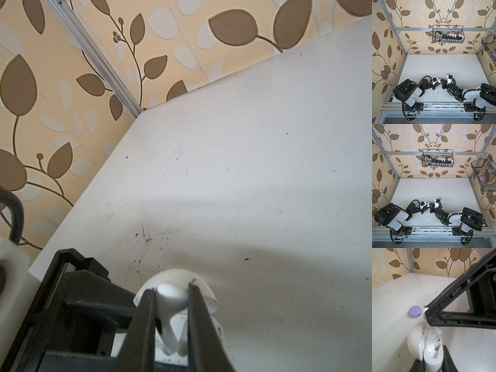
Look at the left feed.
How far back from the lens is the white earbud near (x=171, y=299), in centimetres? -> The white earbud near (x=171, y=299) sits about 9.3 cm away.
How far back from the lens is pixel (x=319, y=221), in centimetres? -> Pixel (x=319, y=221) sits about 21.4 cm away.
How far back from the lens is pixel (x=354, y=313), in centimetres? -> Pixel (x=354, y=313) sits about 16.3 cm away.
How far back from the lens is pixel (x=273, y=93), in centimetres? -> Pixel (x=273, y=93) sits about 38.7 cm away.
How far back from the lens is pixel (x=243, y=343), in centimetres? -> Pixel (x=243, y=343) sits about 18.2 cm away.
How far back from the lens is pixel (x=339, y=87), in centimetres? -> Pixel (x=339, y=87) sits about 31.2 cm away.
